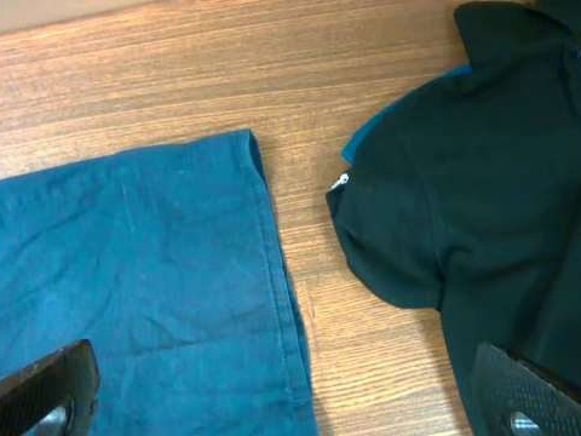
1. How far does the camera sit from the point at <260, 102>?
In camera coordinates, the point at <260, 102> has a depth of 346 mm.
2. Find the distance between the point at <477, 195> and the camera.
Along the camera's viewing axis, the point at <477, 195> is 304 mm out.
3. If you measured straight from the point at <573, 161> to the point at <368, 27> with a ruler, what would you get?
Measured in 3D, the distance from the point at <573, 161> to the point at <368, 27> is 209 mm.
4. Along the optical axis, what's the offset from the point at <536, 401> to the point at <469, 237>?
The extra depth of the point at <469, 237> over the point at <536, 401> is 225 mm.
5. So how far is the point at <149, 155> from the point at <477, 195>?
Measured in 3D, the distance from the point at <149, 155> to the point at <477, 195> is 269 mm.
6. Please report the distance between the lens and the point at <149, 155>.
Seen from the camera, the point at <149, 155> lies at a depth of 333 mm.
